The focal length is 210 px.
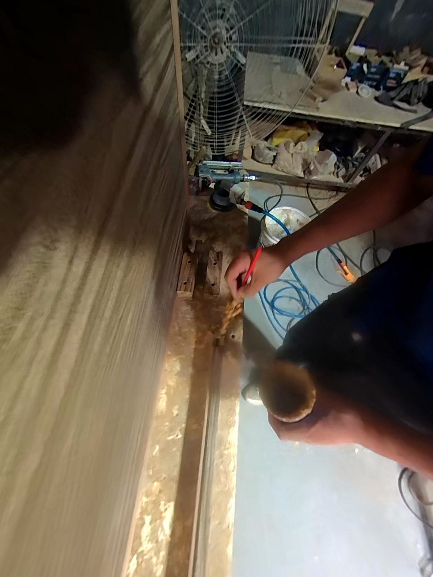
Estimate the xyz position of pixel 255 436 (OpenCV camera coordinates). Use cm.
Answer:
(22.9, 87.8, 121.6)

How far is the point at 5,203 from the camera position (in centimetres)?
9.1

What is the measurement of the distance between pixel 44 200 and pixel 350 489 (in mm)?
1594

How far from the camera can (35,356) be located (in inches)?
4.62

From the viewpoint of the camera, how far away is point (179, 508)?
1.362 feet

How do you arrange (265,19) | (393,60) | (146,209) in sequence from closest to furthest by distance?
1. (146,209)
2. (265,19)
3. (393,60)

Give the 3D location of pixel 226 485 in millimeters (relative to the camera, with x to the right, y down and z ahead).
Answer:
(21, 412, 429)

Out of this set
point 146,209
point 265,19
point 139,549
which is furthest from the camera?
point 265,19

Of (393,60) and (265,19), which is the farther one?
(393,60)

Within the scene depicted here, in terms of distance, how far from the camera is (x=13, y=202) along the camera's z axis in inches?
3.72

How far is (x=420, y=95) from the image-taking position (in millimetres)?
1400

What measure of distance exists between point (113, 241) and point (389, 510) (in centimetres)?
169.0

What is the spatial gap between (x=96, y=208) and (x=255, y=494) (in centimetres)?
141.0

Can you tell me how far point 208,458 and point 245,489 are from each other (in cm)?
92.5

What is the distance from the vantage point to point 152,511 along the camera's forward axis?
1.346 feet

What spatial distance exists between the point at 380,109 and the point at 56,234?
2.123 metres

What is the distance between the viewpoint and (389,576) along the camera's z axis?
930 millimetres

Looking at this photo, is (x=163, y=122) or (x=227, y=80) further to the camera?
(x=227, y=80)

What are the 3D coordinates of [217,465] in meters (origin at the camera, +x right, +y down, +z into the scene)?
(0.003, 0.383, 0.445)

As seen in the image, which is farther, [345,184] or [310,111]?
[345,184]

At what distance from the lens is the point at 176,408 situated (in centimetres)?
48.9

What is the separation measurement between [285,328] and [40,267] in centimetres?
137.4

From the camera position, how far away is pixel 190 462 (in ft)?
1.454
